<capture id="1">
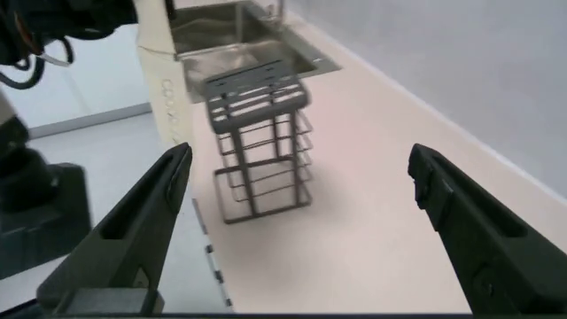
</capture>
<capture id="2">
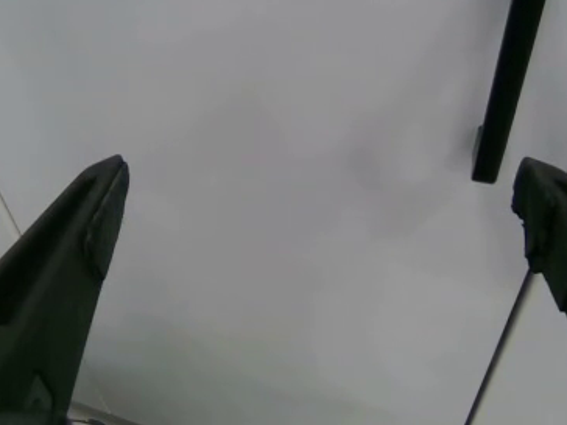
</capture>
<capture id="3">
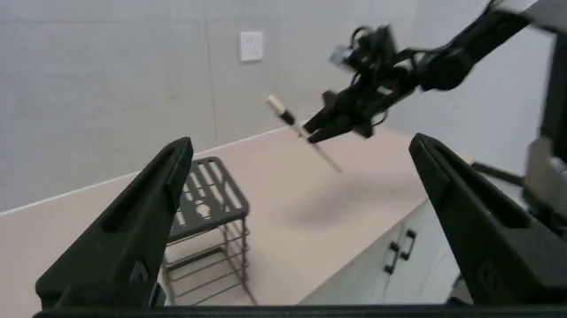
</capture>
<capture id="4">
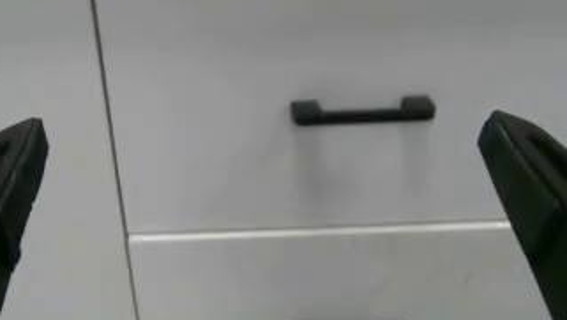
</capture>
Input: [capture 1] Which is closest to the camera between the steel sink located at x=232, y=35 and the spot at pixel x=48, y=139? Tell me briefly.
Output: Closer: the steel sink located at x=232, y=35
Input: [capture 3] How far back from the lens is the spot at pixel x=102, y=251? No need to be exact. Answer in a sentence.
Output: The camera is 7 cm from the spot at pixel x=102, y=251.
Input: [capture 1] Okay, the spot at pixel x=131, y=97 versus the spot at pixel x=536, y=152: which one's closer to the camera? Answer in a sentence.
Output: It looks like the spot at pixel x=536, y=152 is nearer.
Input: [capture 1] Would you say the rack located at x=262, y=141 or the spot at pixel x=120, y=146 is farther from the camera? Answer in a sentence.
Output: The farther one is the spot at pixel x=120, y=146.
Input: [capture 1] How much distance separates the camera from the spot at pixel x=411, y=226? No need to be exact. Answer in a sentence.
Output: It's 42 cm away.
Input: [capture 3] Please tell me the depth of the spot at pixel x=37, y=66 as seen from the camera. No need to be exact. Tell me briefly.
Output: 57 cm or so.
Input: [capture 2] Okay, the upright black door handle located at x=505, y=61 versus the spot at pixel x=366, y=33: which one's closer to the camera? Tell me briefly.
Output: Closer: the upright black door handle located at x=505, y=61
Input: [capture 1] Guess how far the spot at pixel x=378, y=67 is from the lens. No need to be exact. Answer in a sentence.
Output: Its depth is about 79 cm.
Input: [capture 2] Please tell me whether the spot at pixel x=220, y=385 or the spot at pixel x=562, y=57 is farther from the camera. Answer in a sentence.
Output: My answer is the spot at pixel x=220, y=385.
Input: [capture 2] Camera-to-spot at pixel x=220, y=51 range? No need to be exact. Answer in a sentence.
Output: The depth is 23 cm.
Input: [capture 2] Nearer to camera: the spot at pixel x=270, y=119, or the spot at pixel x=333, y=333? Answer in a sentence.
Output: The spot at pixel x=270, y=119 is nearer.
